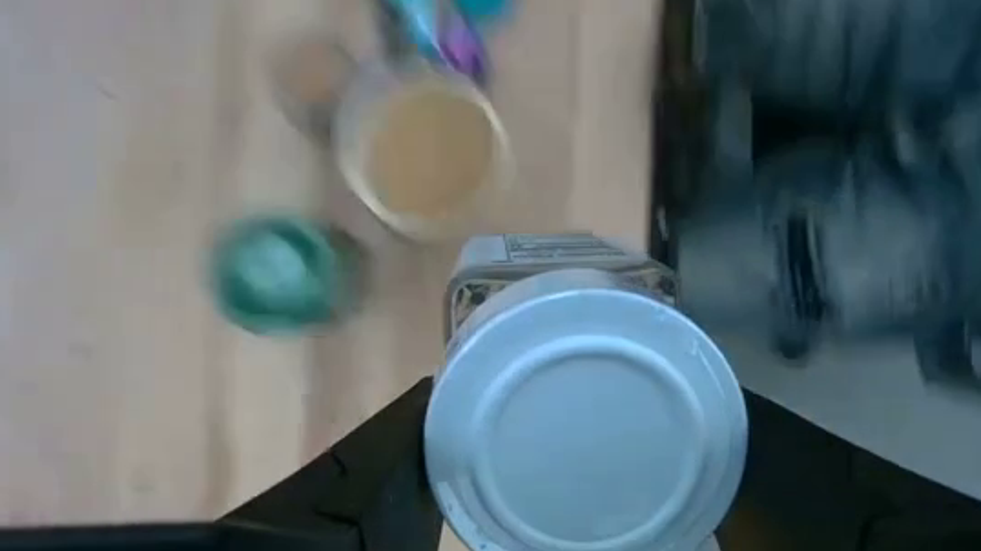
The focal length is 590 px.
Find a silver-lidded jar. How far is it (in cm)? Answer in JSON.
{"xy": [586, 438], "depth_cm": 7.8}
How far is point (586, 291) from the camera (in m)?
0.077
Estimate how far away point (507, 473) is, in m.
0.078
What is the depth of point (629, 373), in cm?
7.8
